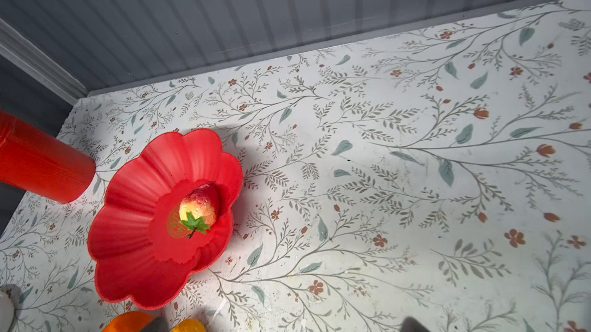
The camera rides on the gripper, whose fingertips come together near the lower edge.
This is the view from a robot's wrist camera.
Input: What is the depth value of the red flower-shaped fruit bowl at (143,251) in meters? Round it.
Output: Approx. 0.36 metres.
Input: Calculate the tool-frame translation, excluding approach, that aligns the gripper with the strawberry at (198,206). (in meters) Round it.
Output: Left: 0.11 metres, then down: 0.06 metres.
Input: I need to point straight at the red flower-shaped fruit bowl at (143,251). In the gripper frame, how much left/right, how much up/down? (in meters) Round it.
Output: Left: 0.22 metres, then down: 0.14 metres.
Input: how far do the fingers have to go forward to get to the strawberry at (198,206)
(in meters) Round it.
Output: Approx. 0.21 metres.
